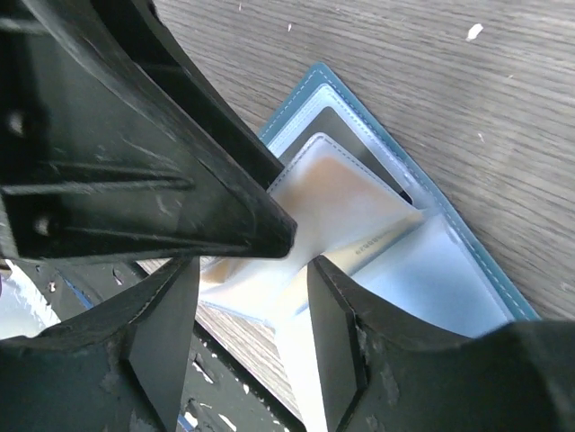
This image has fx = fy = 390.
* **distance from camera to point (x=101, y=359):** 0.058 m
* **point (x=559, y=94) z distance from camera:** 0.132 m
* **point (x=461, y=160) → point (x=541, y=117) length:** 0.027 m
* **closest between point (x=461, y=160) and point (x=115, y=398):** Point (x=115, y=398)
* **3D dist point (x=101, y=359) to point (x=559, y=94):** 0.152 m
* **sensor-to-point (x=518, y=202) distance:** 0.141 m
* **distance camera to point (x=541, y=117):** 0.136 m
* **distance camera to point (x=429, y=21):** 0.151 m
